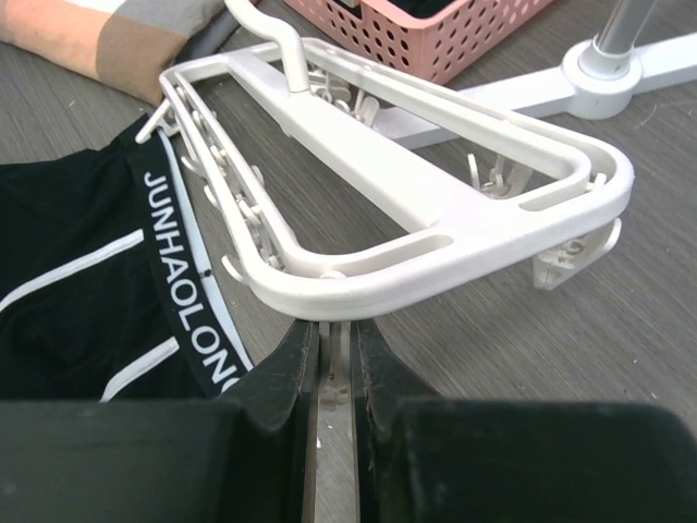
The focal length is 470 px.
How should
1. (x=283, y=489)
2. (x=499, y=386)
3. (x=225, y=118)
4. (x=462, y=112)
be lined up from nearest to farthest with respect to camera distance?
1. (x=283, y=489)
2. (x=462, y=112)
3. (x=499, y=386)
4. (x=225, y=118)

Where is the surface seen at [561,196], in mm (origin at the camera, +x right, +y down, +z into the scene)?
(67, -20, 148)

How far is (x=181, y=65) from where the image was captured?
0.369 m

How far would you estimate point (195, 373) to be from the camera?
0.303 m

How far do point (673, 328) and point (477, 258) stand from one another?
0.785 feet

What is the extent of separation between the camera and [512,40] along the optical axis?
401mm

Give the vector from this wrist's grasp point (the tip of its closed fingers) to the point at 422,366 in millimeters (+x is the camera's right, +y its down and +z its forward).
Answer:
(51, 46, 146)

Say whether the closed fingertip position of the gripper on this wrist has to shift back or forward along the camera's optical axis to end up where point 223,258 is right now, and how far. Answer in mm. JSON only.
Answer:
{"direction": "forward", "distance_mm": 179}

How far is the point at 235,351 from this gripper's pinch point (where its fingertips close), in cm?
17.8

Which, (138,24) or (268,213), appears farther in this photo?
(138,24)

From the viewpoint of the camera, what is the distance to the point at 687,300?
298mm

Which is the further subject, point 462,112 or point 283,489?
point 462,112

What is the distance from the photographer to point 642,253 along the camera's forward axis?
12.34 inches

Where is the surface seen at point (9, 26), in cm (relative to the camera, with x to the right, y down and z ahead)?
(-30.7, -21.2, 42.1)

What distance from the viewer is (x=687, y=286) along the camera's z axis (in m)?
0.301

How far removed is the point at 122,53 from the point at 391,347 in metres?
0.324

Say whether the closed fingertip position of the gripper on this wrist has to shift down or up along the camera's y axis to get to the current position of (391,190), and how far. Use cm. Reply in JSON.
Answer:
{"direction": "up", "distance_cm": 4.4}

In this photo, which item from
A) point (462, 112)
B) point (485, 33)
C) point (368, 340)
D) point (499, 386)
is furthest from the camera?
point (485, 33)

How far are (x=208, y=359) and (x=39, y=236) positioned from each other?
17.6 cm

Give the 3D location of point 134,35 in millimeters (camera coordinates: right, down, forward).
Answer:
(-177, -187, 387)

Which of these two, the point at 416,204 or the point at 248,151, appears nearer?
the point at 416,204

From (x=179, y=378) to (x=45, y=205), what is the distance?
0.191 m

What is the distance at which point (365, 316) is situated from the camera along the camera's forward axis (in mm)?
122

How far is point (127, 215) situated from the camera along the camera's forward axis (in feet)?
1.177

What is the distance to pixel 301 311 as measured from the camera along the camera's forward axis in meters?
0.123

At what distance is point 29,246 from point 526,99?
39.1 centimetres

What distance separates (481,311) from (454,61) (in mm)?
198
